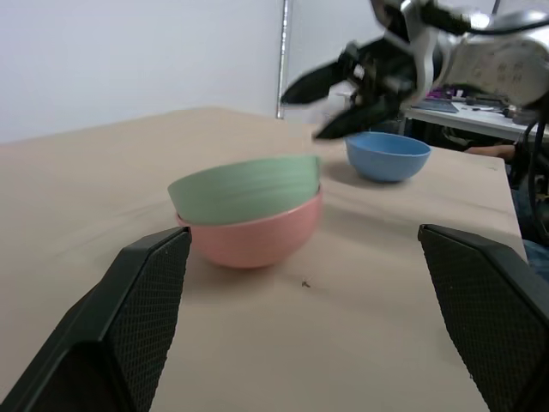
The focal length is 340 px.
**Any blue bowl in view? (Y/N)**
Y

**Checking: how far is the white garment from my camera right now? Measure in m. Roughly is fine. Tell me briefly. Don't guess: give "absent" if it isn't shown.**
absent

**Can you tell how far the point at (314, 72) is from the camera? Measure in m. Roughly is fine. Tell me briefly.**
0.31 meters or so.

